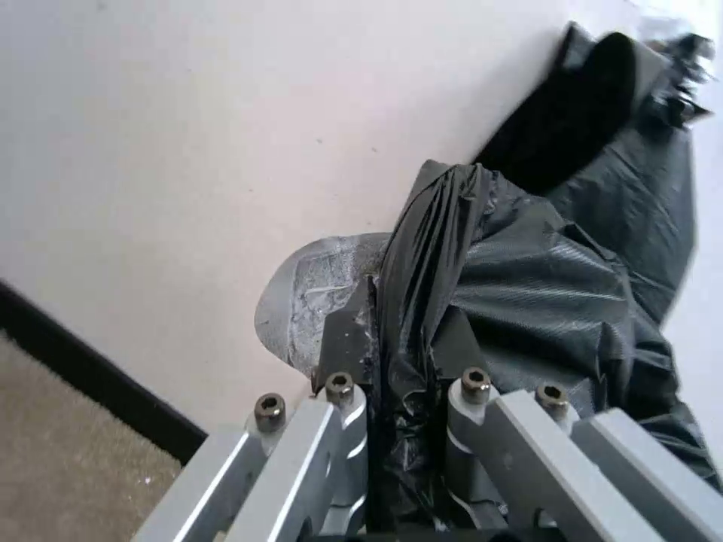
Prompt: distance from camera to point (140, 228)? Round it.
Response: 48cm

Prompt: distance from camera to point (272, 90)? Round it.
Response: 46cm

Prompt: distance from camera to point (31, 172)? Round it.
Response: 45cm

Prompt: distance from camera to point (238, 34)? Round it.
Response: 44cm

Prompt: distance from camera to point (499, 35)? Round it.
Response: 46cm

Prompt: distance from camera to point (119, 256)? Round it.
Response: 49cm

